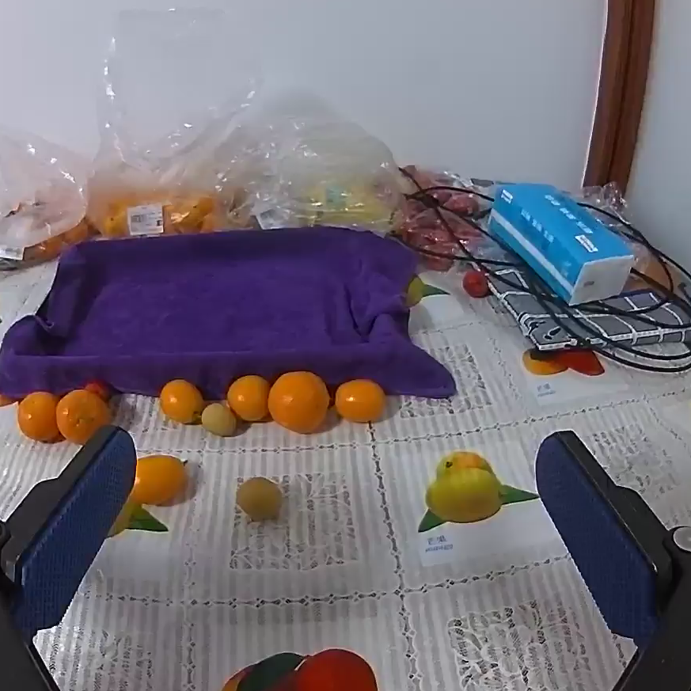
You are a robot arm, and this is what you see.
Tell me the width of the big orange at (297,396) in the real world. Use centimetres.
4 centimetres

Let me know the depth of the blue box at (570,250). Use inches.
17 inches

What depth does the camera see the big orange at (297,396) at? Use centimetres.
33 centimetres

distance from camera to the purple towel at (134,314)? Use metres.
0.46 metres

